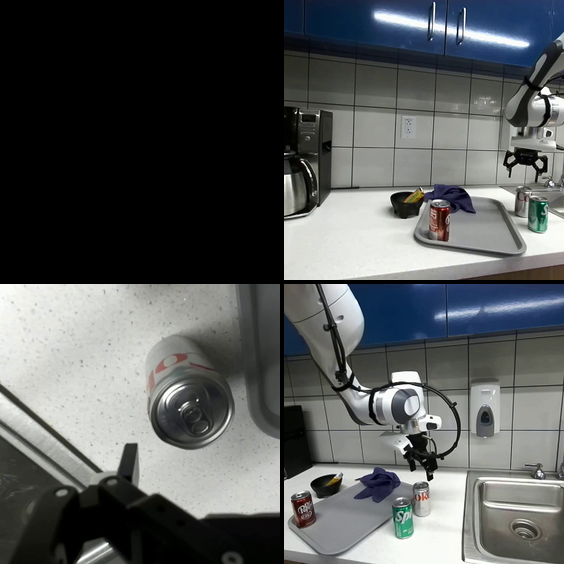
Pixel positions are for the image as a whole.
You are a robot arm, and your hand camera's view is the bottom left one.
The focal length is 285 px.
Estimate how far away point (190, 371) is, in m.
0.166
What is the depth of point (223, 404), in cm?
17.3
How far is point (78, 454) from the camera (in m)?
0.314
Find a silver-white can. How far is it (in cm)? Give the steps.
Pixel: (188, 396)
Edge pixels: (150, 420), (215, 369)
Span in the image = sqrt((215 - 150)**2 + (420 - 369)**2) = 83 px
Real span ~ 5.0 cm
Distance from the camera = focal length * real span / span in the image = 285 * 5.0 / 83 = 17.2 cm
